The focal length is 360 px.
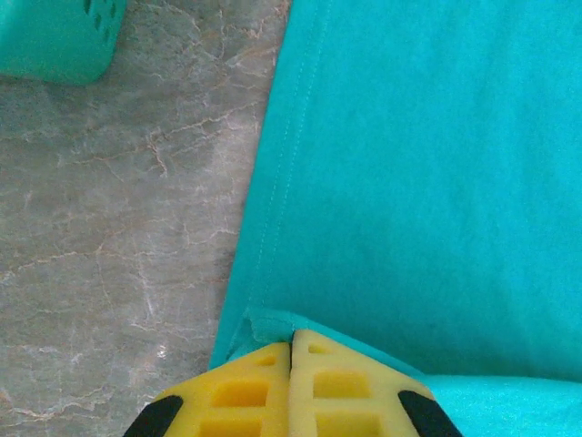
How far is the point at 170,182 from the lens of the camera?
0.17 m

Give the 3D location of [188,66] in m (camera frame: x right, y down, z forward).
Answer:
(-0.046, -0.071, 0.166)

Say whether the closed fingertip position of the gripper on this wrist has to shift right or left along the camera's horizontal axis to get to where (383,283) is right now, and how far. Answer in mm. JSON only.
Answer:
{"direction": "right", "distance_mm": 45}

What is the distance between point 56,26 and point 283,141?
0.307ft

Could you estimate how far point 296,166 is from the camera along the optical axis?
0.17 m

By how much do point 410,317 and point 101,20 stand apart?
184mm

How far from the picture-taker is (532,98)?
171mm

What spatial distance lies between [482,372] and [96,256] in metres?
0.20

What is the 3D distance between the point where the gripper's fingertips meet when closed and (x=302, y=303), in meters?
0.08

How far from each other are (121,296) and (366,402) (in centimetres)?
14.2

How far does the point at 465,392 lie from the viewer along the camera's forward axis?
0.511ft

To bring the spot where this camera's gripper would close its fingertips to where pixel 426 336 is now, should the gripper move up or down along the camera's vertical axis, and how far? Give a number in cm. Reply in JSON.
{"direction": "down", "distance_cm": 2.2}

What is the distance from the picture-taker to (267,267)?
0.554 ft

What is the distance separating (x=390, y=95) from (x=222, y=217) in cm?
9.8

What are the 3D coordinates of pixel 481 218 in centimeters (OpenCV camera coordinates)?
(9.5, 0.0, 17.2)

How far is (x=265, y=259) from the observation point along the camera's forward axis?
16.9 centimetres

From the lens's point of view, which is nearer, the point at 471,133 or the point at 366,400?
the point at 366,400

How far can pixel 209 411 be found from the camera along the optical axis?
0.06m

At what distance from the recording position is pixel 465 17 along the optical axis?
168mm

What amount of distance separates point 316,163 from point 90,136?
106 mm

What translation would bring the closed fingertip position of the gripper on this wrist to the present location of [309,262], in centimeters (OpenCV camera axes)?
(1.0, -1.4, 7.6)

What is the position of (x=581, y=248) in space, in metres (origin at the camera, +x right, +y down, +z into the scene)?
(0.145, 0.014, 0.174)

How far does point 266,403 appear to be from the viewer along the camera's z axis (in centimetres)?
6.2

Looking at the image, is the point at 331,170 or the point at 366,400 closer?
the point at 366,400
